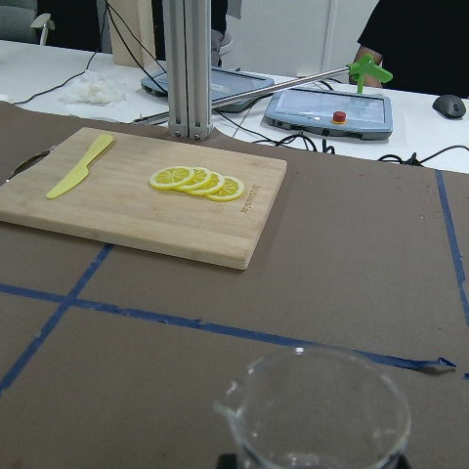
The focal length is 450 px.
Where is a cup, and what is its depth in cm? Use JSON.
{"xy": [316, 418], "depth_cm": 19.1}
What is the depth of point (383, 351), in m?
0.419
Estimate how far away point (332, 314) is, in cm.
45.2
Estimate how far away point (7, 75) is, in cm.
120.3
